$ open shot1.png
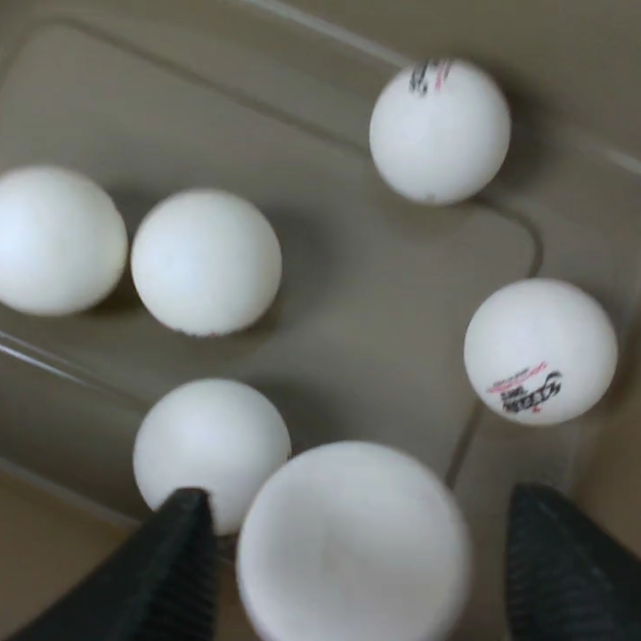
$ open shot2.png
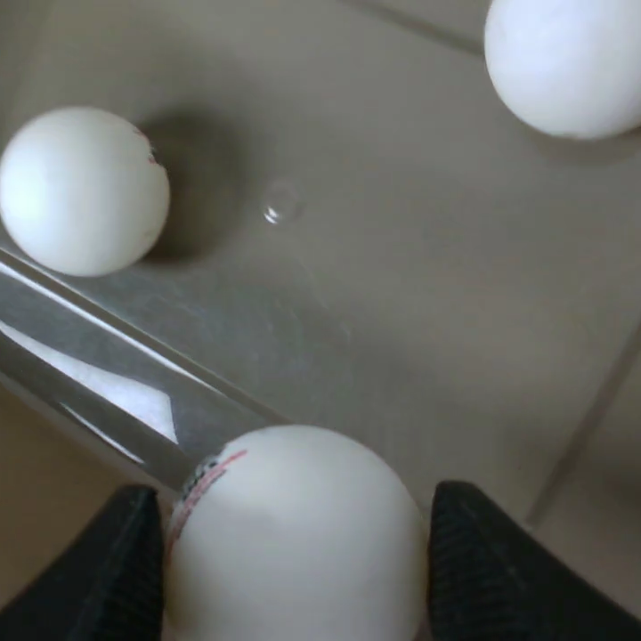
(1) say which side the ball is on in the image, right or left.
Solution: Left
